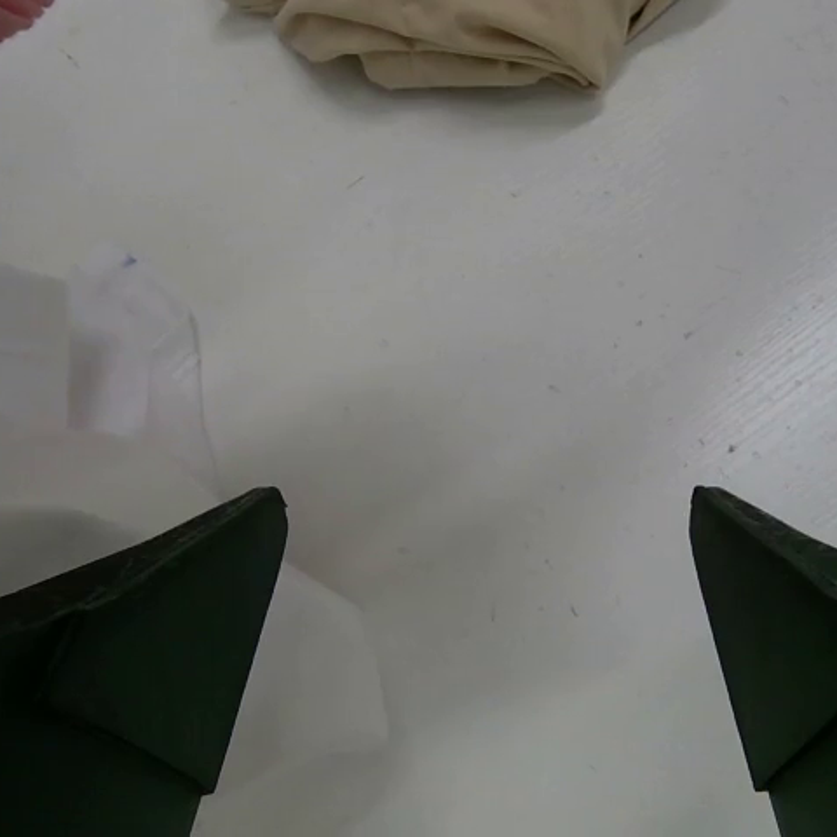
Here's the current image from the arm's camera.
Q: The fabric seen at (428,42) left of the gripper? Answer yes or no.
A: yes
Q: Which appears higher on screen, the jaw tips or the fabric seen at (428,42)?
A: In the image, the fabric seen at (428,42) appears higher than the jaw tips.
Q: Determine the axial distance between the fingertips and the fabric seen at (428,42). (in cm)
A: Close to 24.2 cm.
